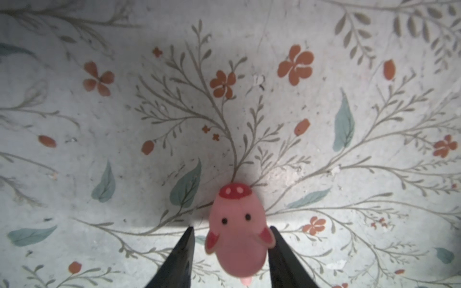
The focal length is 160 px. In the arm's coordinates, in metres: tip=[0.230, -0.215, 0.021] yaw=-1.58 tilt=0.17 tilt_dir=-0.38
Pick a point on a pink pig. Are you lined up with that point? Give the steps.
Pink pig: at (240, 238)
Going straight down, the gripper lands at: (229, 237)
Offset right in the picture ≈ 0.005 m
Offset up in the picture ≈ 0.011 m
Picture right, in the arm's axes = (cos(yaw), sin(yaw)) = (cos(-1.58), sin(-1.58)) = (-0.009, -1.000)
Picture up, in the arm's axes = (-sin(yaw), cos(yaw)) = (1.000, -0.009)
Move = offset right · picture right + offset up · picture up = 0.005 · (-0.009, -1.000) + 0.011 · (1.000, -0.009) = (0.011, -0.005) m
Target = tip + move = (0.230, -0.215) + (0.011, -0.005) = (0.241, -0.220) m
Length of the move = √(0.011² + (-0.005)²) = 0.012 m
Lined up (within 0.02 m)? 0.012 < 0.02, so yes
